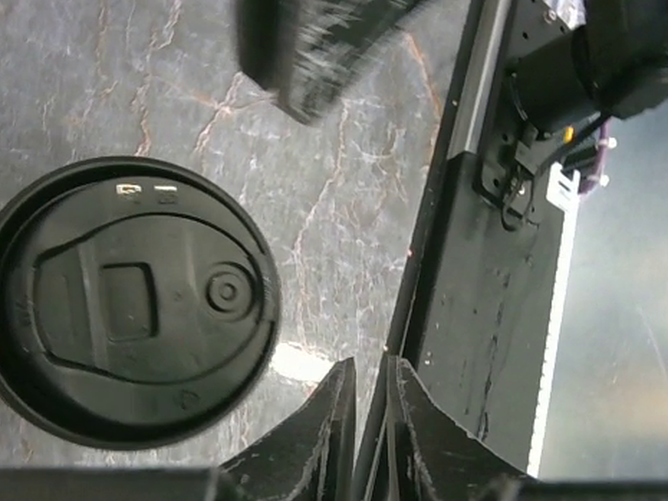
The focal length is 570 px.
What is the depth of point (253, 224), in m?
0.188
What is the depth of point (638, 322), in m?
0.511
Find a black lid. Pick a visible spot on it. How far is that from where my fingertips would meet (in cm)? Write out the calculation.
Where the fingertips would meet: at (369, 372), depth ≈ 14.9 cm
Black lid: at (124, 307), depth ≈ 15.5 cm
Forward = object depth - fingertip depth = 15.5 - 14.9 = 0.6 cm
Right of the fingertips ≈ -6.8 cm
Down from the fingertips ≈ -1.7 cm
Straight-line distance = sqrt(forward^2 + right^2 + down^2) = sqrt(0.6^2 + (-6.8)^2 + (-1.7)^2) = 7.0 cm
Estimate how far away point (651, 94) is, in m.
0.344
